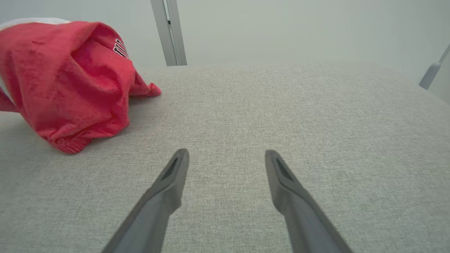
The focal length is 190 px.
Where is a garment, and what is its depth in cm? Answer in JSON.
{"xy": [67, 77], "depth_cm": 17.3}
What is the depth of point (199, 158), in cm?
19.9
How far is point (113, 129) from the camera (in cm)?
22.2
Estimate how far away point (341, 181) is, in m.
0.175
